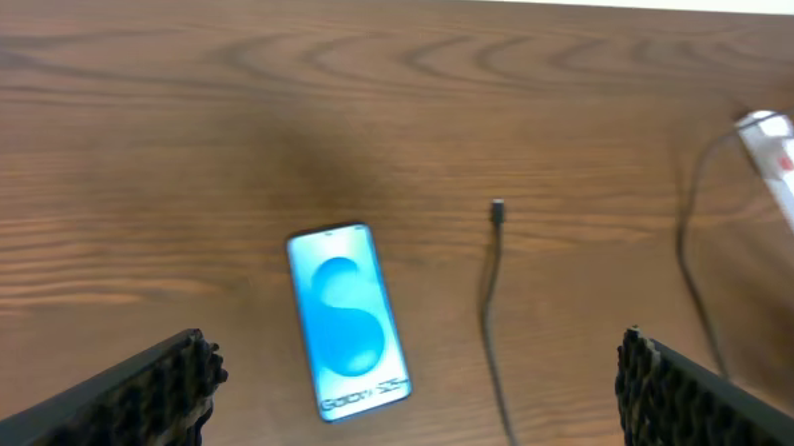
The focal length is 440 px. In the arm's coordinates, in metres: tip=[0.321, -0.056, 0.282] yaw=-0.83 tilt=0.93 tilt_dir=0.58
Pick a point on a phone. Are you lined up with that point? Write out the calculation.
Phone: pixel (360, 378)
Where the gripper would land if lowered straight down: (344, 402)
Error right in the image ≈ 0.011 m
Error up in the image ≈ 0.018 m
Image right, in the arm's axes = (cos(yaw), sin(yaw)) = (cos(-0.83), sin(-0.83)) = (0.675, -0.738)
Image up, in the arm's axes = (-sin(yaw), cos(yaw)) = (0.738, 0.675)
Move = error right · image right + error up · image up = 0.011 · (0.675, -0.738) + 0.018 · (0.738, 0.675) = (0.021, 0.004) m
New position = tip + move = (0.321, -0.056) + (0.021, 0.004) = (0.342, -0.052) m
Distance to move = √(0.021² + 0.004²) = 0.021 m
Lined up (within 0.02 m)? 0.021 ≥ 0.02, so no
